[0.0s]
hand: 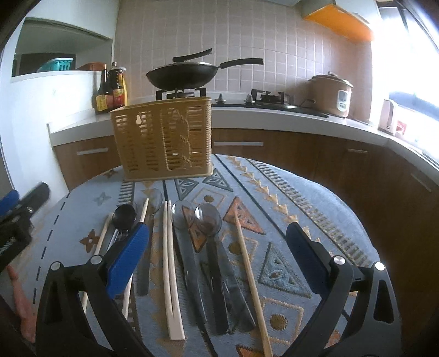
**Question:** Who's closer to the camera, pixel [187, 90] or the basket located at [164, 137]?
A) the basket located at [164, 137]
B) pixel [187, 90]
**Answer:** A

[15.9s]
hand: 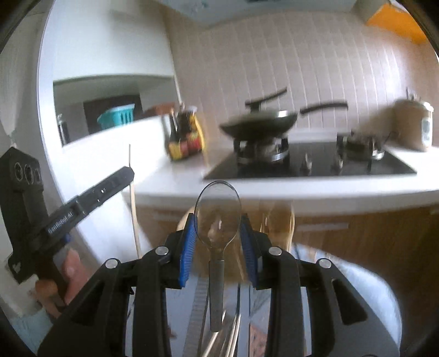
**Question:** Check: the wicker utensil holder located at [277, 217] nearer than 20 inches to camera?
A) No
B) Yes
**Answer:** B

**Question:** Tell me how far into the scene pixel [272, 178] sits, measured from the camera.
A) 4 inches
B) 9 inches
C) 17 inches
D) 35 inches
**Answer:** C

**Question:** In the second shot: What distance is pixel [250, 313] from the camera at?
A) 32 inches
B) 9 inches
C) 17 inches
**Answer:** B

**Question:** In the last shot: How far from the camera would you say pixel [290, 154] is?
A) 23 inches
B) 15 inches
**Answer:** A

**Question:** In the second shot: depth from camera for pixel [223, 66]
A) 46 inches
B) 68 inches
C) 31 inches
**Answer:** C

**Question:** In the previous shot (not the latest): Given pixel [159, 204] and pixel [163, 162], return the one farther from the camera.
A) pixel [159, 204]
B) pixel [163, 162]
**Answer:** B

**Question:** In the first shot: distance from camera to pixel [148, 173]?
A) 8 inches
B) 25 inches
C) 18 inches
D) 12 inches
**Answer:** D

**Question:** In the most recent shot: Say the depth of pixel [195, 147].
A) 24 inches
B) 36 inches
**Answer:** B

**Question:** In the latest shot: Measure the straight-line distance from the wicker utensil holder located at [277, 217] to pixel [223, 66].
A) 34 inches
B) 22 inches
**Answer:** A

